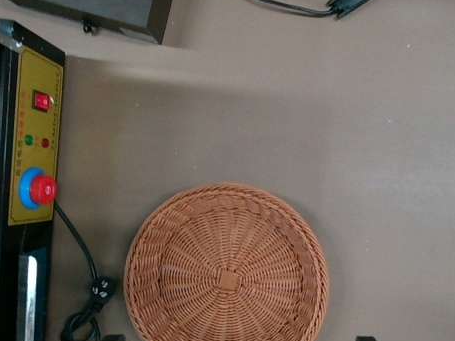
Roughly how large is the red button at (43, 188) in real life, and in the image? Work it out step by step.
True size ~ 4.2 cm
Opposite edges: (43, 174), (43, 204)
Size in pixels = 204 - 174 = 30 px
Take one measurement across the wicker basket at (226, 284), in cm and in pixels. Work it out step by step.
True size ~ 28.9 cm
Opposite edges: (138, 233), (315, 335)
Size in pixels = sqrt((315 - 138)**2 + (335 - 233)**2) = 204 px
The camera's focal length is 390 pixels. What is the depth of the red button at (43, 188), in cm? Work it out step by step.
Distance = focal length * true size / size in pixels = 390 * 4.2 / 30 = 54.6 cm
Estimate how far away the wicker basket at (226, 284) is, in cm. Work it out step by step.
Distance = focal length * true size / size in pixels = 390 * 28.9 / 204 = 55.2 cm
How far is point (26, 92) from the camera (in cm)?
49.5
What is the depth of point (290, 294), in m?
0.58
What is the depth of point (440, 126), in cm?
57.7
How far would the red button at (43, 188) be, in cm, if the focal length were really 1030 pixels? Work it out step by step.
Distance = focal length * true size / size in pixels = 1030 * 4.2 / 30 = 144.2 cm
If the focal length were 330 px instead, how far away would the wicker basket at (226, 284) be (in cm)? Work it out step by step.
Distance = focal length * true size / size in pixels = 330 * 28.9 / 204 = 46.8 cm
